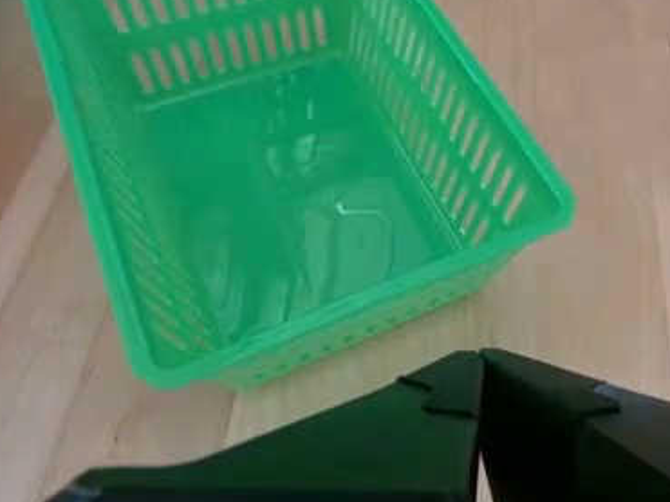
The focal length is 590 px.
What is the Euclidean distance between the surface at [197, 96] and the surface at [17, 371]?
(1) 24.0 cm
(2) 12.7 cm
2
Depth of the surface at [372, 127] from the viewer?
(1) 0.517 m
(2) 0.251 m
2
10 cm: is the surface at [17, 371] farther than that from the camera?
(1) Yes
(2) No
1
